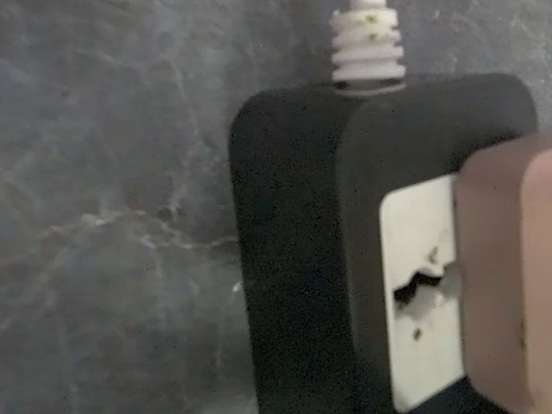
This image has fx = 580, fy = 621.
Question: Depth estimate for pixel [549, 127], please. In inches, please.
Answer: 6.3 in

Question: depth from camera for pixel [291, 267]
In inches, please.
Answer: 3.8 in

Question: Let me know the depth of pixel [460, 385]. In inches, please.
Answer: 4.0 in

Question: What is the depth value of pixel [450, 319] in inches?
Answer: 3.8 in

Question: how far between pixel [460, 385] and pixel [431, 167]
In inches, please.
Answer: 1.4 in

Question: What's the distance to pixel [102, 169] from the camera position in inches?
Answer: 3.7 in

